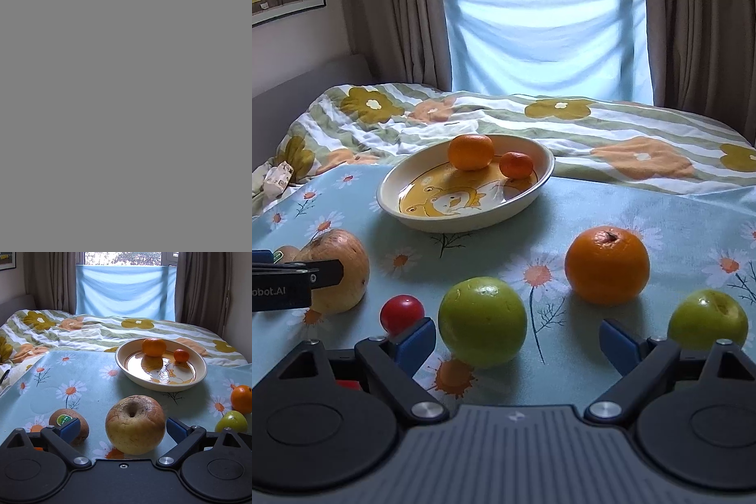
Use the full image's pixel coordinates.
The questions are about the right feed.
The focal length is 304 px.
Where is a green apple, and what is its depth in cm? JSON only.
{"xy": [482, 320], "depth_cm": 16.1}
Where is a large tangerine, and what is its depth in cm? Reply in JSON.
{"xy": [470, 151], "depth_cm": 34.8}
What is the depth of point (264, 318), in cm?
22.9
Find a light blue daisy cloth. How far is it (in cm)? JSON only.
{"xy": [674, 227], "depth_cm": 27.1}
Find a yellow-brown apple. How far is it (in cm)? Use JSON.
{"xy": [342, 270], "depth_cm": 19.3}
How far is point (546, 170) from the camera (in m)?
0.310
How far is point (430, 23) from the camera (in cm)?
127.1
